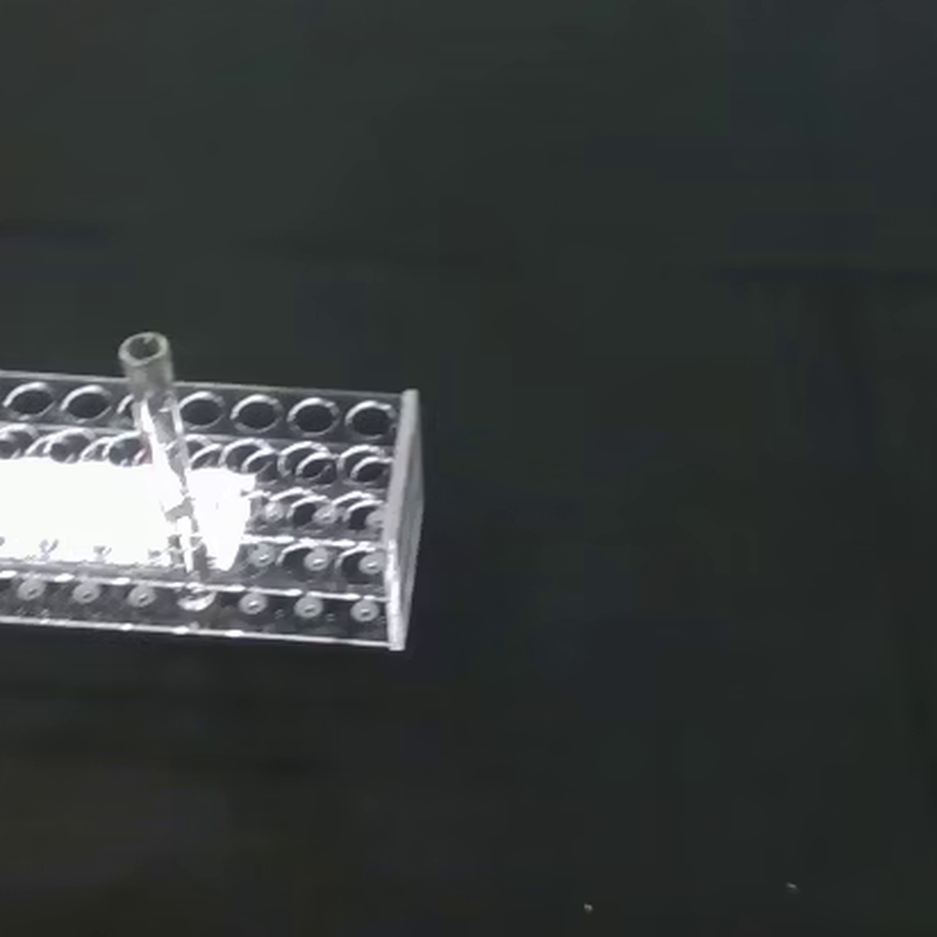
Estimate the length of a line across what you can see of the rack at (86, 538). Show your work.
Real size ≈ 10.5 cm
Endpoints: (81, 626), (96, 379)
Apparent size = √((96 − 81)² + (626 − 379)²) = 247 px
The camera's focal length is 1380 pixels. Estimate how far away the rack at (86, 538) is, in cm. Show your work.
Distance from the camera = focal length × real size / apparent size = 1380 × 10.5 / 247 = 58.7 cm
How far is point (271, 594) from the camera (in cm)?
59.0
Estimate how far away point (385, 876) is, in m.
0.509
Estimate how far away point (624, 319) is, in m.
0.712
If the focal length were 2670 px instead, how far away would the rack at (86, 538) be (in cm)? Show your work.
Distance from the camera = focal length × real size / apparent size = 2670 × 10.5 / 247 = 113.5 cm
